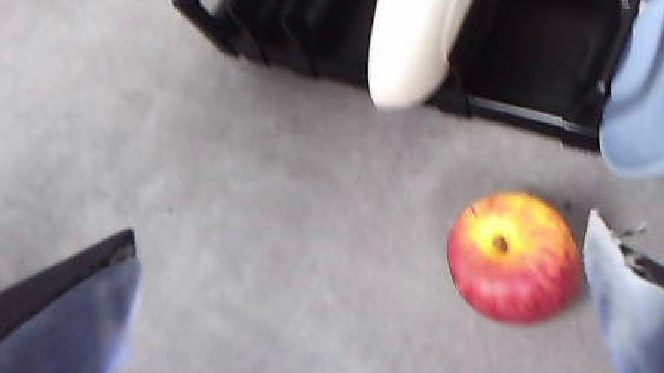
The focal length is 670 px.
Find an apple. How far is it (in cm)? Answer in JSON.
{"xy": [513, 254], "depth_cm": 35.8}
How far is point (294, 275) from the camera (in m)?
0.465
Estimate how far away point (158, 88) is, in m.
0.597
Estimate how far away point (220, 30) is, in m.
0.554
